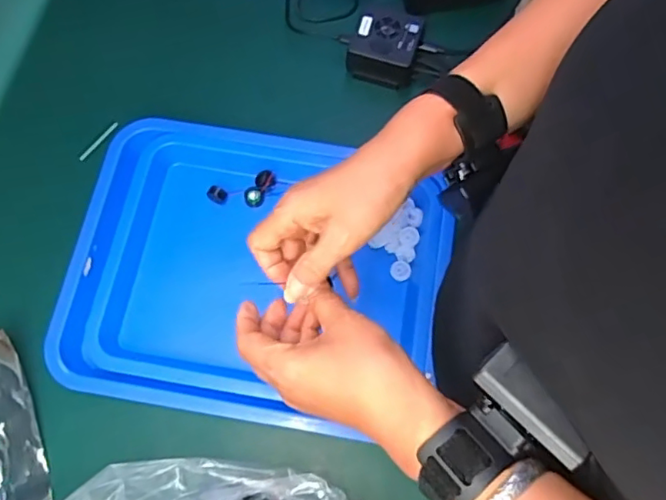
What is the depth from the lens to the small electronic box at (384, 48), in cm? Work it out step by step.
Opposite edges: (394, 10), (373, 83)
Actual span parallel to the image plane: about 9.0 cm
Span in pixels = sqrt((394 - 373)^2 + (83 - 10)^2) = 76 px
Focal length: about 570 px
Depth = focal length * actual span / span in pixels = 570 * 9.0 / 76 = 67.5 cm
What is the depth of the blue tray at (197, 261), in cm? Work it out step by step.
Opposite edges: (73, 248), (433, 310)
Actual span parallel to the image plane: about 38.8 cm
Span in pixels = sqrt((433 - 73)^2 + (310 - 248)^2) = 365 px
Depth = focal length * actual span / span in pixels = 570 * 38.8 / 365 = 60.6 cm
